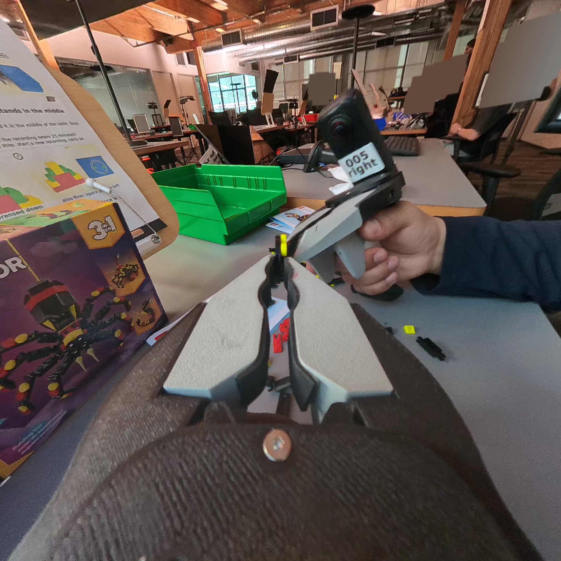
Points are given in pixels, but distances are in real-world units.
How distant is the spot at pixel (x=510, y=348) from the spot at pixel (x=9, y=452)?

40.3 centimetres

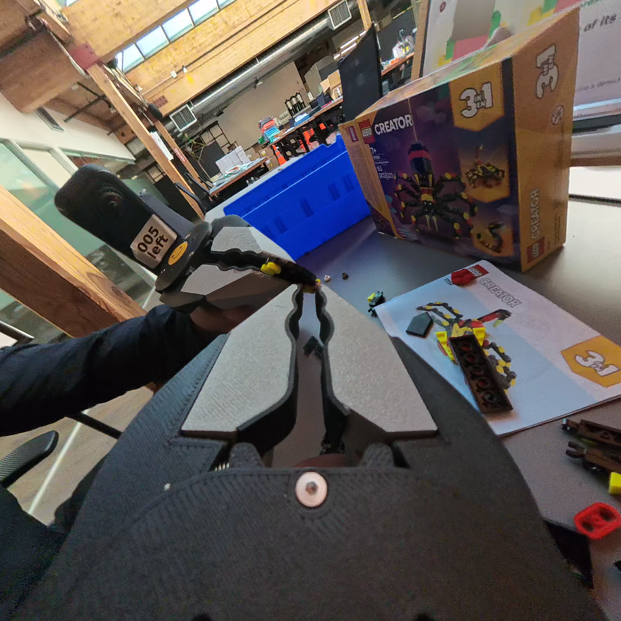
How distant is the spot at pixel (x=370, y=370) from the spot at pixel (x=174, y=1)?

578.1 centimetres

